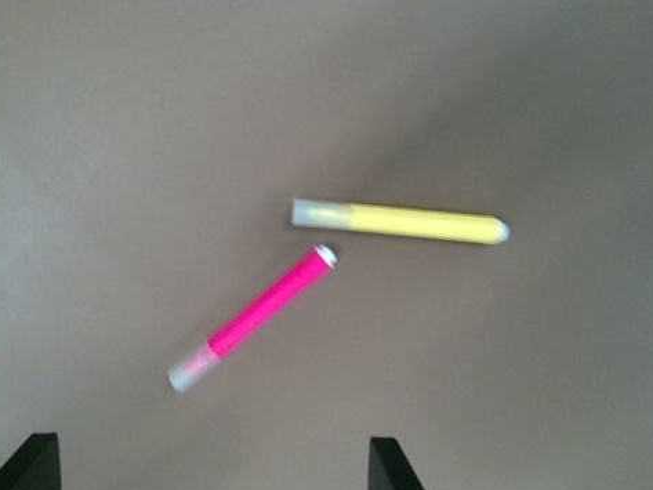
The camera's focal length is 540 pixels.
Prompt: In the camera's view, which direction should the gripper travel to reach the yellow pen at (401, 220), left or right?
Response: right

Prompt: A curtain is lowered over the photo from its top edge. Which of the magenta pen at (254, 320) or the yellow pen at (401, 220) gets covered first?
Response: the yellow pen

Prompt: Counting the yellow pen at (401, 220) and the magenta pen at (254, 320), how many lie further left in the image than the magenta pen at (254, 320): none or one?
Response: none

